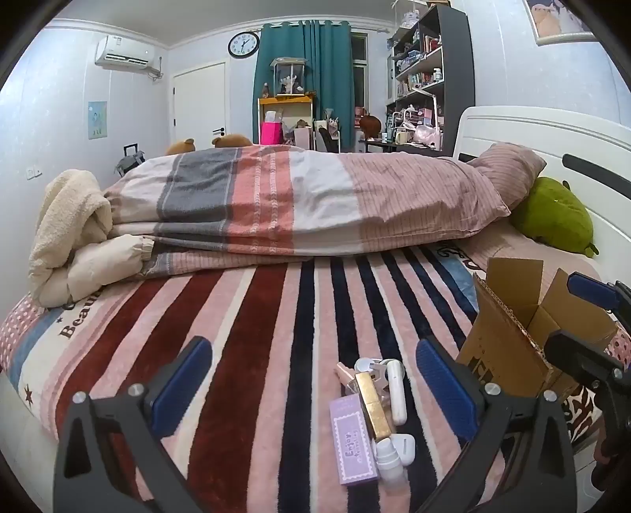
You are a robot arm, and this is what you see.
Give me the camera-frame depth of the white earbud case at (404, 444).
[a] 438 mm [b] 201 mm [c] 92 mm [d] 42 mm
[b] 201 mm
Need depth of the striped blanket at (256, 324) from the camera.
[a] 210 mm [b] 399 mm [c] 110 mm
[b] 399 mm
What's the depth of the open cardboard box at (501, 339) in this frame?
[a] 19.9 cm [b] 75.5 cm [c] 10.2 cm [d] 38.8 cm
[a] 19.9 cm
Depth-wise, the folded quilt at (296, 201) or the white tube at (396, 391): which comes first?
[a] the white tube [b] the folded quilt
[a] the white tube
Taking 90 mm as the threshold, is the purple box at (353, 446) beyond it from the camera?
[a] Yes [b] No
[a] Yes
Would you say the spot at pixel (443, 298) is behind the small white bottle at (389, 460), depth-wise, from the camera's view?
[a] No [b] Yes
[b] Yes
